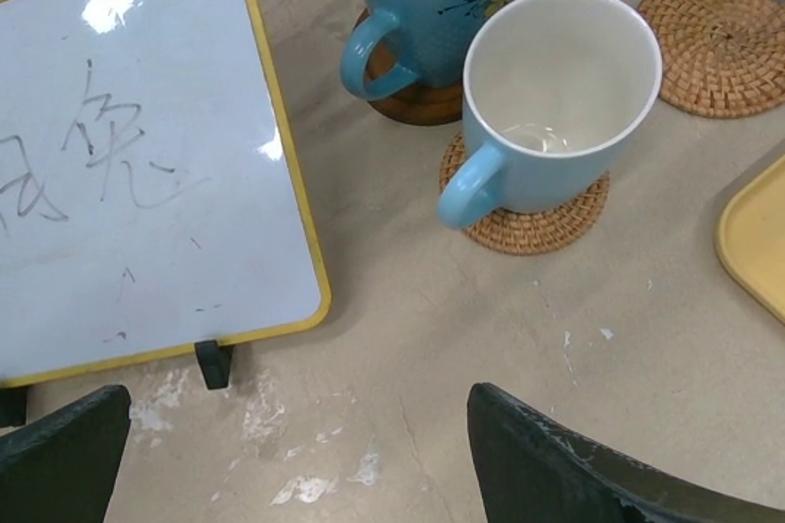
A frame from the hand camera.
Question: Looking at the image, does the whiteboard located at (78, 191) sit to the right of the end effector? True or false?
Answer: false

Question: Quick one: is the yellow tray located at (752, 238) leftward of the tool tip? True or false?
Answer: false

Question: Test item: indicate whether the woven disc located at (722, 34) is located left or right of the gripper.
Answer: For the woven disc located at (722, 34), it's right.

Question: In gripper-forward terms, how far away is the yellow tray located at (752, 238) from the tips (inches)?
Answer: 6.2 inches in the pointing direction.

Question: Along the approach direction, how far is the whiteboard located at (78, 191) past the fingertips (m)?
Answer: Close to 0.179 metres.

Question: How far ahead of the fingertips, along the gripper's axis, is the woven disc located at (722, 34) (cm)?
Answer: About 26.7 centimetres.

